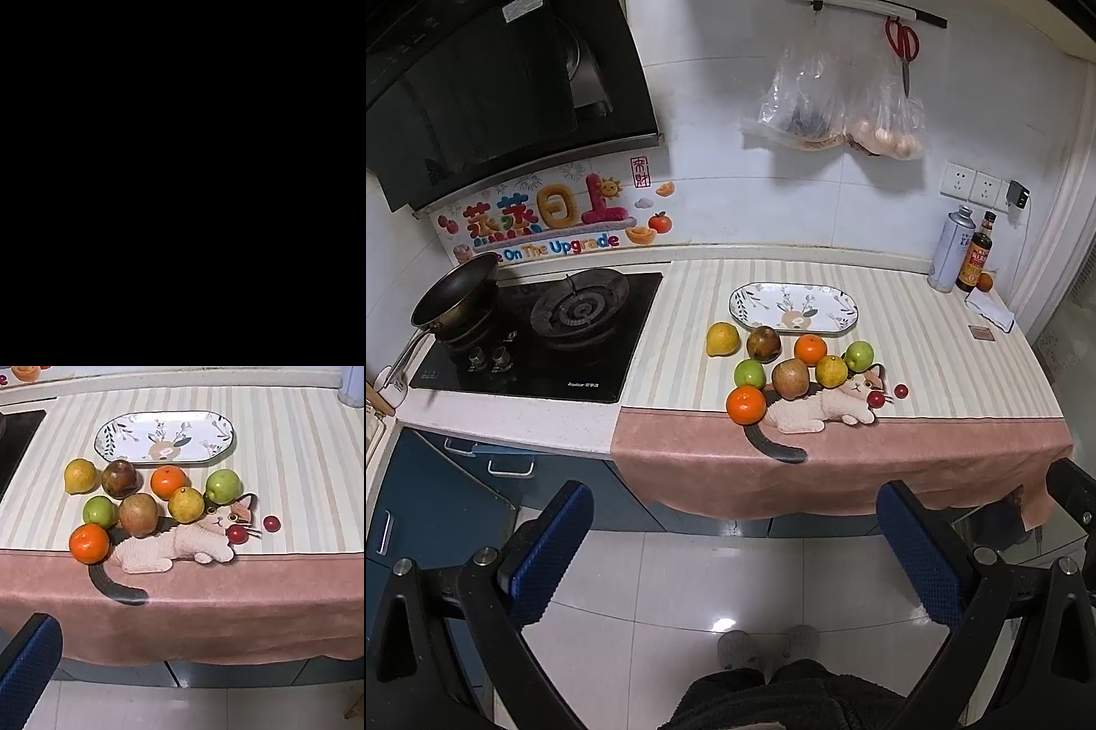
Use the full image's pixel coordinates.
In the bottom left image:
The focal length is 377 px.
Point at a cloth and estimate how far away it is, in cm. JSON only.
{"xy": [341, 486], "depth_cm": 66.9}
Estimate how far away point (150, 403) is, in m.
0.847
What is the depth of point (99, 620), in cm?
56.7
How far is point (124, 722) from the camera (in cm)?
107.5
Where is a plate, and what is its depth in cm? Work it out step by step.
Position in the image: (216, 448)
Endpoints: (93, 439), (234, 439)
Apparent size = 234 - 93 = 141 px
Actual size ≈ 28.6 cm
Distance = focal length · actual size / apparent size = 377 · 28.6 / 141 = 76.5 cm
